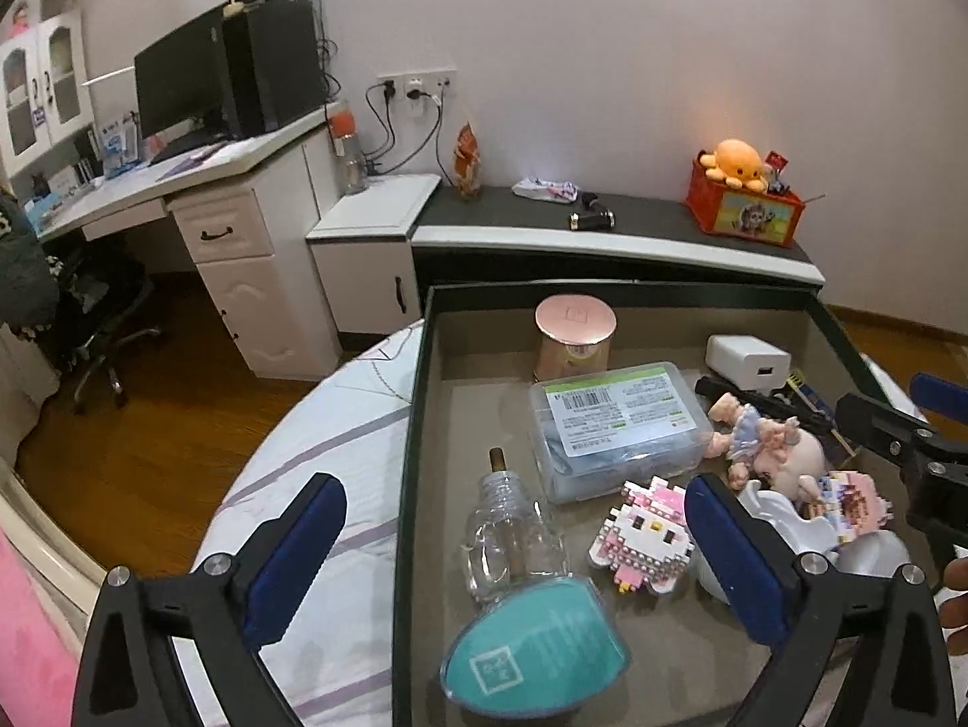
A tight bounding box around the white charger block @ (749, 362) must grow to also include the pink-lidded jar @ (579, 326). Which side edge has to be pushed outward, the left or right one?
left
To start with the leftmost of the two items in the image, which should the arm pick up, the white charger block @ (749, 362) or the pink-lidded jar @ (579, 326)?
the pink-lidded jar
